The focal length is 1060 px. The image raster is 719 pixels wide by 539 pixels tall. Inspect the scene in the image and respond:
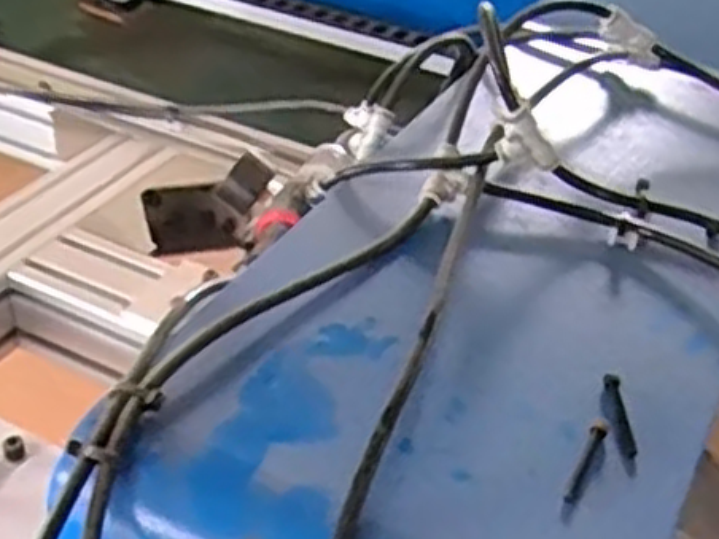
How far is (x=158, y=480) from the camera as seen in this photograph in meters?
0.45

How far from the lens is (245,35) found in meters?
2.81

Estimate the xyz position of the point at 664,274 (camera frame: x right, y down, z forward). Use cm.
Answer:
(16.8, 0.3, 58.0)

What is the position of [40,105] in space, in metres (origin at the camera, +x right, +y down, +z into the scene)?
(-0.302, -0.155, 1.000)

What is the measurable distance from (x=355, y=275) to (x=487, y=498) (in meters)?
0.16

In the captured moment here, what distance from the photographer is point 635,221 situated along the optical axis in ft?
1.96

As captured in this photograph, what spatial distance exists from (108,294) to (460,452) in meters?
0.40

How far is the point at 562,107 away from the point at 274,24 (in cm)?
200.7

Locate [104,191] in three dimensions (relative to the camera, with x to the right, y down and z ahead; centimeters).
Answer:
(-21.6, -6.6, 89.8)

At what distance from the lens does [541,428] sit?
478mm

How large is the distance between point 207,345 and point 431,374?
10.6 centimetres

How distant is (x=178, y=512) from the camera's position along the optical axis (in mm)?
442

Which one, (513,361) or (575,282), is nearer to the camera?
(513,361)

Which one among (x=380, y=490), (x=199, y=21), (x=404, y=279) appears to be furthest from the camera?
(x=199, y=21)

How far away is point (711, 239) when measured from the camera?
2.004 ft

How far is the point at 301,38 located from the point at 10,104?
176.3cm

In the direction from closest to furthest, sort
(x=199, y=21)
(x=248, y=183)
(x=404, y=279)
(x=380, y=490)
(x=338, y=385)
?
(x=380, y=490)
(x=338, y=385)
(x=404, y=279)
(x=248, y=183)
(x=199, y=21)

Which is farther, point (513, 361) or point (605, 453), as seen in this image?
point (513, 361)

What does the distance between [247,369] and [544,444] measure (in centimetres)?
14.0

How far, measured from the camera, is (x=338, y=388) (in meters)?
0.49

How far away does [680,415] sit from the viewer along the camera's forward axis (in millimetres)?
489

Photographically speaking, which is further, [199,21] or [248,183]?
[199,21]

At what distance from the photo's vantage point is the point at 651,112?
758 mm
